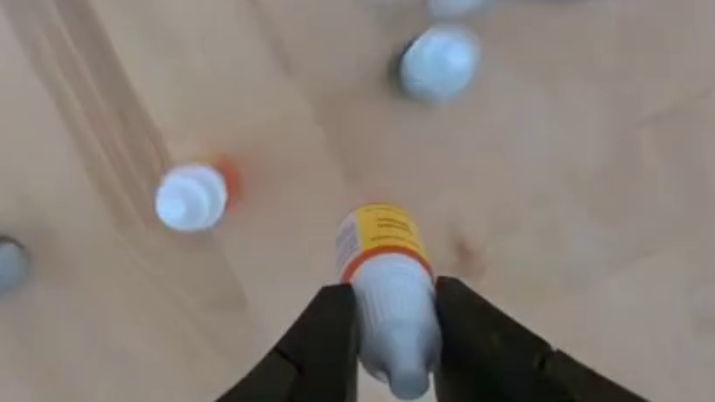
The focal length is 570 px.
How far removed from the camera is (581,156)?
0.631 ft

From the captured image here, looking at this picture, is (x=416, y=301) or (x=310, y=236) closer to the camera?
(x=416, y=301)

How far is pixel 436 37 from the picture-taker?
17.5cm

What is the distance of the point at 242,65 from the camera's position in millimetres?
174

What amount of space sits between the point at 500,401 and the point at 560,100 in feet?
0.465

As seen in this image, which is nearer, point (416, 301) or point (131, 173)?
point (416, 301)

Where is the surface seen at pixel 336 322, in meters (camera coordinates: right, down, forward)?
(-0.003, 0.018, 0.083)

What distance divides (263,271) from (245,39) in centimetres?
7.4

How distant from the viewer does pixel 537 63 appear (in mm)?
186

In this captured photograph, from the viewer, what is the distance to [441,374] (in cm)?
9.2

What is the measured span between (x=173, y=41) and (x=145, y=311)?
0.087 m

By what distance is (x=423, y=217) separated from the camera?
0.189m

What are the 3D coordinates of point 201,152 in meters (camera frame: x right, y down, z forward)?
(-0.049, -0.015, 0.177)

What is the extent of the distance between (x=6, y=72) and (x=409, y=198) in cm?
13.1

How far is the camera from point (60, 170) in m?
0.173

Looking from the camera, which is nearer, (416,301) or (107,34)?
(416,301)

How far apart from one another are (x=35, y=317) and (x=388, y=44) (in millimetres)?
144

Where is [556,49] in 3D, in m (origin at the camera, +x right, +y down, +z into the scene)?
(0.065, -0.049, 0.186)

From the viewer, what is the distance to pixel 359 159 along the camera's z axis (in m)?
0.183

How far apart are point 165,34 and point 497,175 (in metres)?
0.115

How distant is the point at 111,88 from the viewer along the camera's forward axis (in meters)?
0.170
